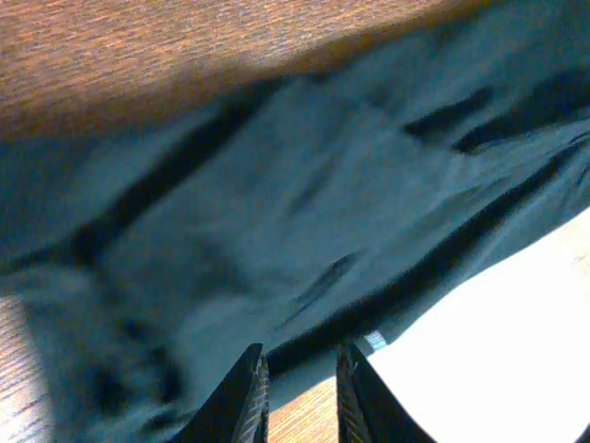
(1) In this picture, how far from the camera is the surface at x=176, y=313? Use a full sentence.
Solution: The distance between the camera and the surface at x=176, y=313 comes out to 15.8 centimeters.
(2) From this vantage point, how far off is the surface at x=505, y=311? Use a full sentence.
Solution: Looking through the camera, the surface at x=505, y=311 is about 26.8 centimeters away.
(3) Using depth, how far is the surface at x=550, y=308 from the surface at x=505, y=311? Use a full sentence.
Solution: The straight-line distance between the surface at x=550, y=308 and the surface at x=505, y=311 is 5.5 centimeters.
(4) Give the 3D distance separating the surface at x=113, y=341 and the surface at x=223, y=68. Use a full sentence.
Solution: Between the surface at x=113, y=341 and the surface at x=223, y=68, the distance is 11.0 centimeters.
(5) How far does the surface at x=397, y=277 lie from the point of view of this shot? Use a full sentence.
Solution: The z-distance from the camera to the surface at x=397, y=277 is 21.1 centimeters.
